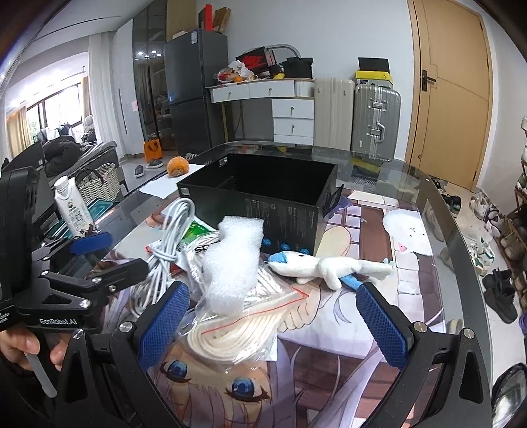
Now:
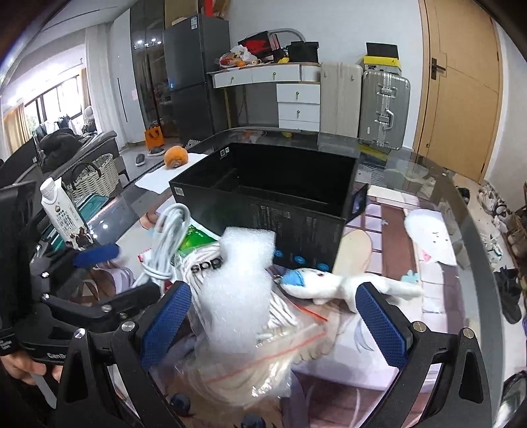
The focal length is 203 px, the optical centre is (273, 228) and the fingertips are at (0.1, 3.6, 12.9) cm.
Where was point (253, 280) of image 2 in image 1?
[245, 255]
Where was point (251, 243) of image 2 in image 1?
[244, 227]
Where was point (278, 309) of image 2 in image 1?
[265, 279]
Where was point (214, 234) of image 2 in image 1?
[214, 229]
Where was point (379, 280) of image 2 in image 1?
[353, 261]
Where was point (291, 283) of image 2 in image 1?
[276, 261]
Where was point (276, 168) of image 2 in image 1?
[268, 175]
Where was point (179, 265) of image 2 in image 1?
[183, 250]
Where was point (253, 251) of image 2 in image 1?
[245, 233]
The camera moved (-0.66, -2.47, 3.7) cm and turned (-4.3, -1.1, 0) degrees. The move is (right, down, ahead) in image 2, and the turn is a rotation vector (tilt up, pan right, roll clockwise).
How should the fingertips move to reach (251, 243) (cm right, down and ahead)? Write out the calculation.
Match in image 1: (244, 227)
Lens distortion: small
Without the rotation = (244, 227) rotated by (4.3, 1.1, 0) degrees = (248, 212)
Disparity in y = 212 - 243 = -31 px
Pixels from centre = 212 - 228 = -16 px
Depth = (focal length * move down - pixels from centre * move ahead) / disparity = (203 * (-2.47) - (-16) * 3.7) / (-31) = (-501.41 - (-59.2)) / (-31) = -442.21 / (-31) = 14.3 cm
Right of the camera = (x - centre x) * depth / focal length = (251 - 273) * 14.3 / 203 = -1.5 cm
Down from the camera = (y - centre y) * depth / focal length = (243 - 228) * 14.3 / 203 = 1.1 cm
Offset = (right, down, depth) - fingertips = (-1.5, 1.1, 14.3) - (0.1, 3.6, 12.9) = (-1.6, -2.5, 1.4) cm
Between the fingers? no
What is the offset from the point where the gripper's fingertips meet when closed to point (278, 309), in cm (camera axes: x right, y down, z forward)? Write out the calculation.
Match in image 1: (265, 279)
Lens distortion: small
Without the rotation = (265, 279) rotated by (4.3, 1.1, 0) degrees = (269, 263)
Disparity in y = 263 - 309 = -46 px
Pixels from centre = 263 - 228 = 35 px
Depth = (focal length * move down - pixels from centre * move ahead) / disparity = (203 * (-2.47) - 35 * 3.7) / (-46) = (-501.41 - 129.5) / (-46) = -630.91 / (-46) = 13.7 cm
Right of the camera ≈ 0.4 cm
Down from the camera ≈ 5.8 cm
Offset = (right, down, depth) - fingertips = (0.4, 5.8, 13.7) - (0.1, 3.6, 12.9) = (0.3, 2.2, 0.8) cm
Between the fingers? no
